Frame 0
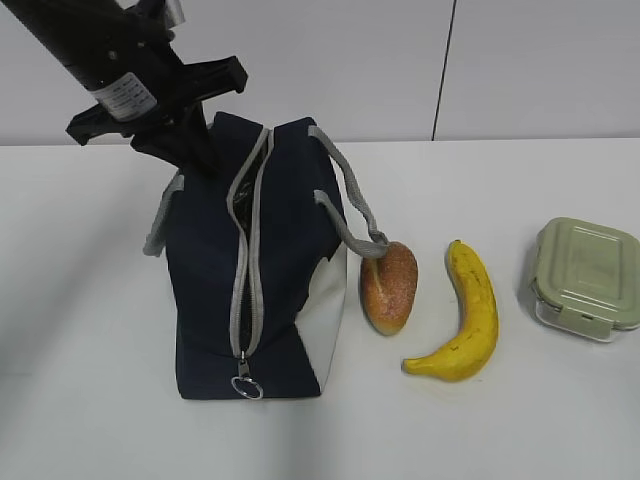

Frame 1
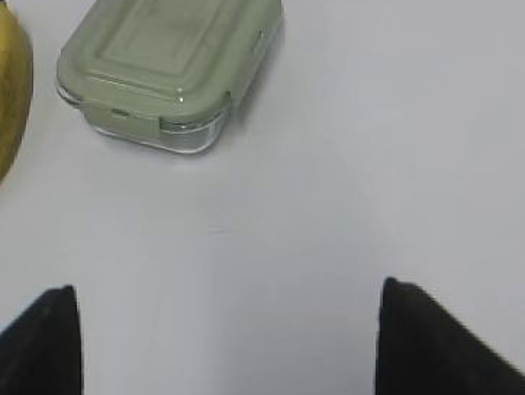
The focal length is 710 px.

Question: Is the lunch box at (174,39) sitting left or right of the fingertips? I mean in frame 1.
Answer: left

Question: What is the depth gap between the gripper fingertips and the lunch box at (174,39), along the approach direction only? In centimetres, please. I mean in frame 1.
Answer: 29.8 cm

